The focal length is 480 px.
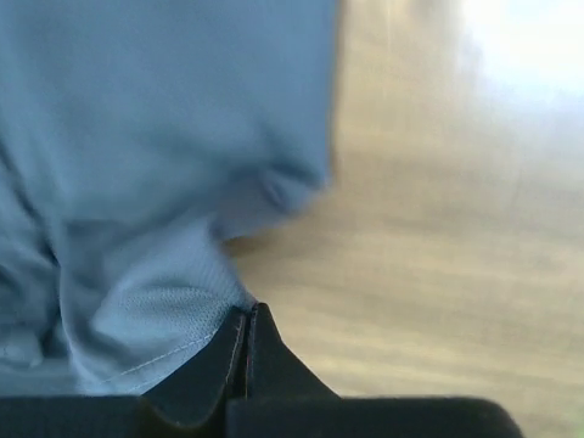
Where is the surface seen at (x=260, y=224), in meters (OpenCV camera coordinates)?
(-0.011, 0.002, 0.172)

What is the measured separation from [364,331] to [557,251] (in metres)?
0.081

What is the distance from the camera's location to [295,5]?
0.410 ft

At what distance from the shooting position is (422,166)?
15.3 cm

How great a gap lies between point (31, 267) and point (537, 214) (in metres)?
0.192

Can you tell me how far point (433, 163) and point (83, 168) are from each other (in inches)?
4.64

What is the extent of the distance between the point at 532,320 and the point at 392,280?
0.056m

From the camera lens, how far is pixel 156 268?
0.471 ft

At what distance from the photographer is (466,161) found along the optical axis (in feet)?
0.491

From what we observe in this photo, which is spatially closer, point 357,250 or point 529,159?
point 529,159

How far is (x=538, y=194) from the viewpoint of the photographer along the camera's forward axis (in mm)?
152

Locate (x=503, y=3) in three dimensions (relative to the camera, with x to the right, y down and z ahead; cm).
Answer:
(5.2, -5.3, 12.3)

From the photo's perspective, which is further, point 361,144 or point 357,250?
point 357,250

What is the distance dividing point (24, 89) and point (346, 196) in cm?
11.1

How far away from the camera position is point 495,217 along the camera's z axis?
160 mm

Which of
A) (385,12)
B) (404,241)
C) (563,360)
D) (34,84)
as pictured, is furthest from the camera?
(563,360)

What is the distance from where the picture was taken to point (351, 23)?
13.1 centimetres

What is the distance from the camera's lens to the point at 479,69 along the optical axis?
13.3 cm

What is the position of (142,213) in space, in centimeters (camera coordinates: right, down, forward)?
(-5.5, -0.2, 17.4)

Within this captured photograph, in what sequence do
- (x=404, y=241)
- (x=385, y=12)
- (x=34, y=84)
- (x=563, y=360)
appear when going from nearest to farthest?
(x=385, y=12)
(x=34, y=84)
(x=404, y=241)
(x=563, y=360)

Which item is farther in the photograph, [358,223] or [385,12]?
[358,223]

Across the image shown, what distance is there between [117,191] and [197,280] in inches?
2.09

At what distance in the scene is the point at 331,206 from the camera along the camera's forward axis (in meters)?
0.169
